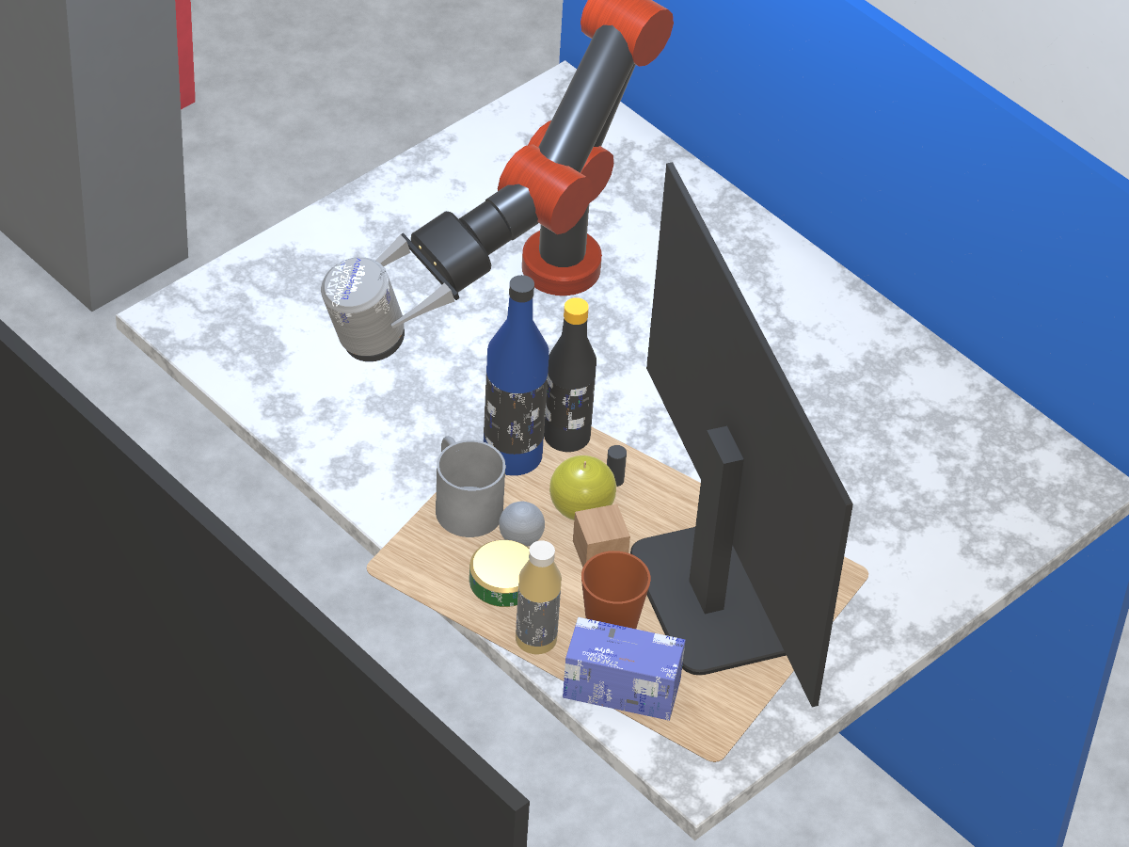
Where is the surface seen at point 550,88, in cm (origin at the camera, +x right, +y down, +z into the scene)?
(-1.9, -47.6, 451.7)

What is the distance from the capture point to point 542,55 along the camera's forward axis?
19.537 feet

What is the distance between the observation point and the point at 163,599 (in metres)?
3.696

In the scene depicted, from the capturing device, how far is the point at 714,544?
3.756 meters

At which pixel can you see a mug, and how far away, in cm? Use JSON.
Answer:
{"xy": [469, 487], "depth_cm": 397.9}

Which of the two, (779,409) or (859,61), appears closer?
(779,409)

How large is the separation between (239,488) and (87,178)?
0.571 m

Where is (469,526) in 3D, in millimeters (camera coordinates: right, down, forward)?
(-118, 127, 3913)

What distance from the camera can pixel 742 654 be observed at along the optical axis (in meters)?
3.808

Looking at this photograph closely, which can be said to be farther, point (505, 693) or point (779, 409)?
point (505, 693)

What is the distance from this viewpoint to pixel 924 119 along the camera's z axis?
158.11 inches

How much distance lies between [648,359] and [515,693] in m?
1.098

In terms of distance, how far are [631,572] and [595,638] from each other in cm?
11.3

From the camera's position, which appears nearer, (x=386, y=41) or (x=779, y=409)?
(x=779, y=409)

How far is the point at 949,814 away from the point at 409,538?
4.015ft

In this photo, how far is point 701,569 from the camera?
382.4 cm

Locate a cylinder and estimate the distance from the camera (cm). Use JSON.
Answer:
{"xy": [617, 462], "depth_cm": 396.4}

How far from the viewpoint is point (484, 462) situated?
394.2 cm

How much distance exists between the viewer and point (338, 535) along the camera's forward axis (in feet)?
16.778
